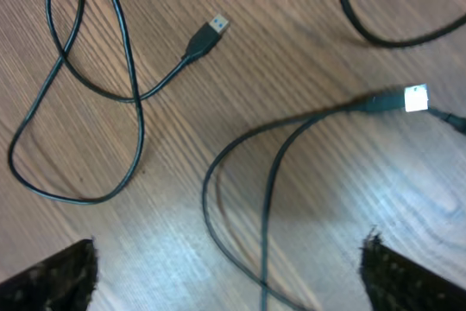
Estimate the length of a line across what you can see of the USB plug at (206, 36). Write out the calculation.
Physical span ≈ 4.5 cm
Edge pixels: (187, 58), (224, 18)
Span in pixels = √((224 - 187)² + (58 - 18)²) = 54 px
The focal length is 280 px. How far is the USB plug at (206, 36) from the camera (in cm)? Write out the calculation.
Depth = focal length · physical span / span in pixels = 280 · 4.5 / 54 = 23.3 cm
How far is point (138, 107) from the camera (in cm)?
25.2
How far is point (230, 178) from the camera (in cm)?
23.6
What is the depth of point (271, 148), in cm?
22.6
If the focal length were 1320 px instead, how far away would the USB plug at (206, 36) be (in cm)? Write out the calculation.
Depth = focal length · physical span / span in pixels = 1320 · 4.5 / 54 = 110.0 cm
